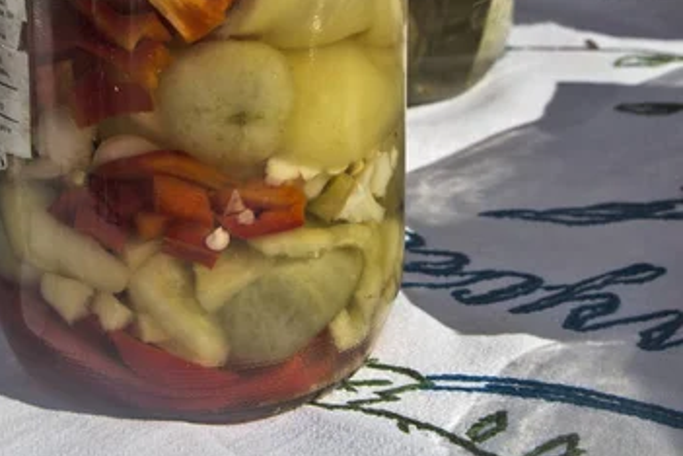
**Could you work out the distance between the red pepper piece at column 224, row 380 and the pickled vegetable in jar at column 189, row 28? A rough figure will do.**
0.08 m.

**depth of the red pepper piece at column 224, row 380
A rough figure will do.**
0.50 m.

**What's the distance from my viewpoint to the pickled vegetable in jar at column 189, row 28? A rough figure will do.**
0.49 m.

**From where this photo was taken, how far away is pixel column 150, row 84? A rough figure will do.**
0.49 m.

**please estimate depth for pixel column 481, row 174
A rough figure will do.**
0.63 m.

